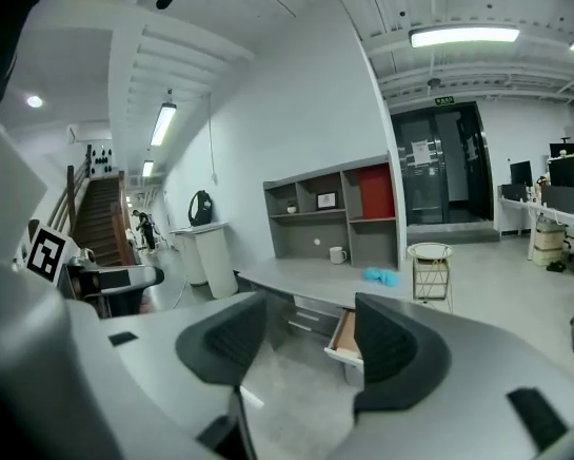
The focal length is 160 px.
From the lens, the point at [295, 94] is about 951 mm away.
Depth-wise, the point at [229, 179] exceeds the drawer at [343, 333] by 1132 mm.
The distance between the lens and the point at [214, 178] is 1955 mm.
The camera sees the point at [433, 291] at a depth of 1163 mm.
The segment joining the drawer at [343, 333] and the point at [351, 114] has a length of 1170 mm.
